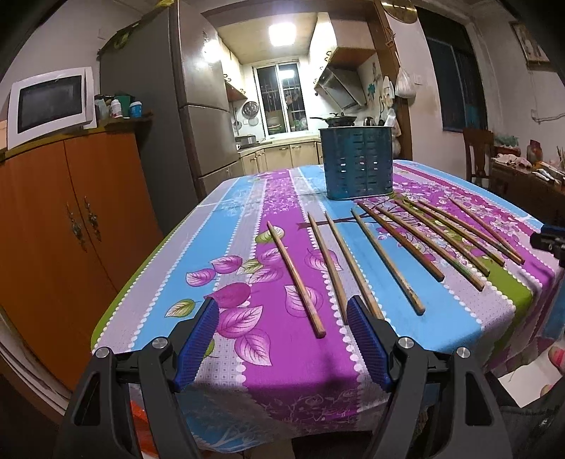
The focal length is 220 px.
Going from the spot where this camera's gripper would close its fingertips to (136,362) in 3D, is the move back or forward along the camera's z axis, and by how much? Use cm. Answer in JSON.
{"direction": "back", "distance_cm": 7.0}

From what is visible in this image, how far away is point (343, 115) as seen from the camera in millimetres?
2132

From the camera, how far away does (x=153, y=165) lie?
0.891 metres

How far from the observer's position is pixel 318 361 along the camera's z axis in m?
0.135

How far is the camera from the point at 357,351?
5.29 inches

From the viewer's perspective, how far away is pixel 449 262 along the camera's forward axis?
19.0cm

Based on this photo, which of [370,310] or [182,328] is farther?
[370,310]

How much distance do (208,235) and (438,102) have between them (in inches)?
78.34

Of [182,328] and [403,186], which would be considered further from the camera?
[403,186]

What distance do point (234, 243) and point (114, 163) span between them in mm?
740

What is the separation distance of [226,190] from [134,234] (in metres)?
0.470

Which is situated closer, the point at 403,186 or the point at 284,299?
the point at 284,299

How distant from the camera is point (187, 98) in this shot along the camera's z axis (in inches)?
29.43

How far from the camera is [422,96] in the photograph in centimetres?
116.2

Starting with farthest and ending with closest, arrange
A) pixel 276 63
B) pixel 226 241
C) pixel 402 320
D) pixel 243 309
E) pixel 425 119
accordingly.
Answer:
pixel 276 63
pixel 425 119
pixel 226 241
pixel 243 309
pixel 402 320

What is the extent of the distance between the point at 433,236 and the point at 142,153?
3.880 feet

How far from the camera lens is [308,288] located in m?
0.207

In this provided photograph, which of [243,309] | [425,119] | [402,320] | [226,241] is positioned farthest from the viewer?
[425,119]

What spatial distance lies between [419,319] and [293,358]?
0.107 meters

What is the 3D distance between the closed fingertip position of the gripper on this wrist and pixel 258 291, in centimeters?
8.7

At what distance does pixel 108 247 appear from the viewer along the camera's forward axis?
0.598 metres

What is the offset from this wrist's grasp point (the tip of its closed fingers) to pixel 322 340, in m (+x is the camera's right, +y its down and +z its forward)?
(0.031, 0.041, 0.019)

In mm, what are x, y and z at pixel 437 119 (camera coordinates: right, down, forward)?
(1281, -995, 1237)

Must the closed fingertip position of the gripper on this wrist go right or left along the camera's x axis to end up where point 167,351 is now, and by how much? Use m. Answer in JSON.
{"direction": "left", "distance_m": 0.044}

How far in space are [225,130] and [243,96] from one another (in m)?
2.354

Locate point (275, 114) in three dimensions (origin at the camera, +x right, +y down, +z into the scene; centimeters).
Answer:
(-11.3, -219.1, 332.8)

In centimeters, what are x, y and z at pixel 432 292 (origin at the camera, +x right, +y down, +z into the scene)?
(14.1, 4.9, 16.4)
